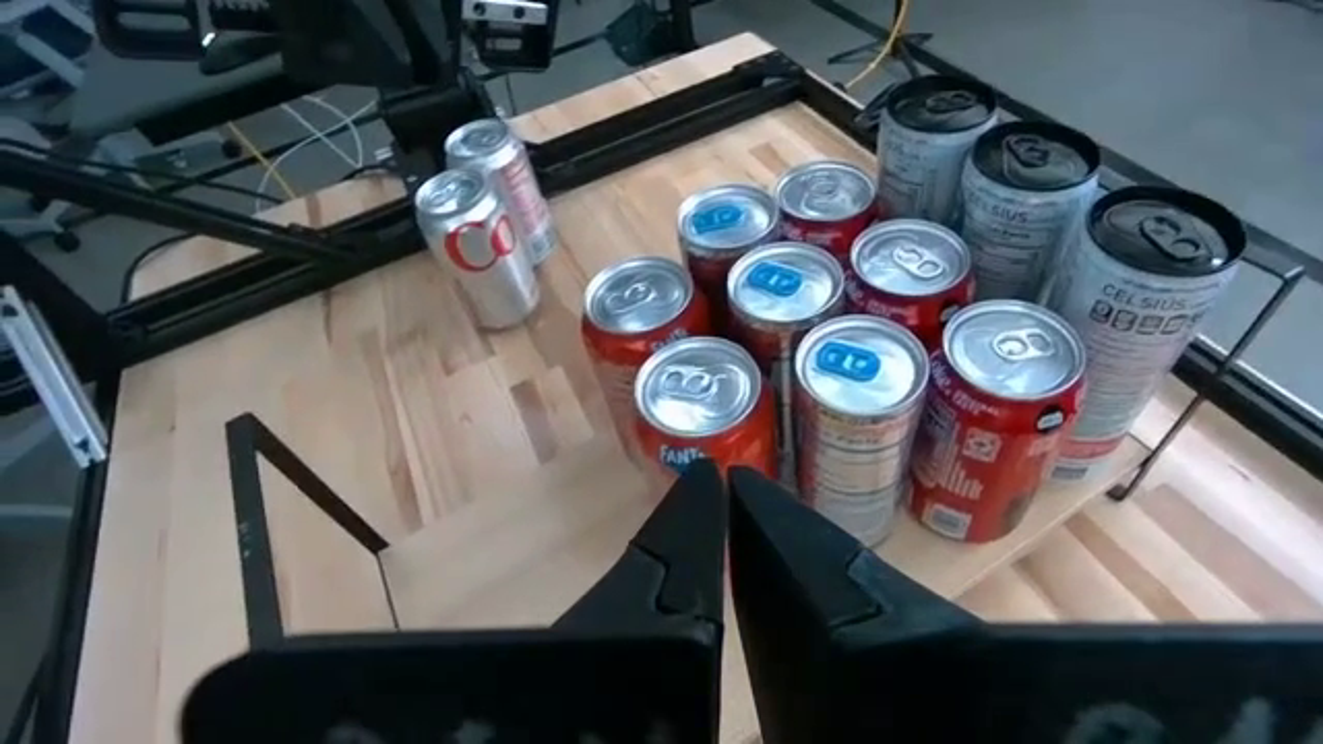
In the OpenGL convention, where the camera looks down the negative z axis, which object has a z value nearer to zero, the silver Diet Coke can at <466, 228> or the orange can at <705, 404>? Answer: the orange can
Suppose the silver Diet Coke can at <466, 228> leans over sideways onto the silver-topped can at <860, 358>. Which side of the silver Diet Coke can at <466, 228> should be propped, left or right, camera's view? Answer: right
If a robot asked for the item further right, in the camera's view, chose wrongly, which did it take, the silver Diet Coke can at <466, 228> or the silver-topped can at <860, 358>? Answer: the silver Diet Coke can
Leaving out the nearer of the silver Diet Coke can at <466, 228> and the orange can at <705, 404> to the camera, is the silver Diet Coke can at <466, 228> the one left? Answer: yes
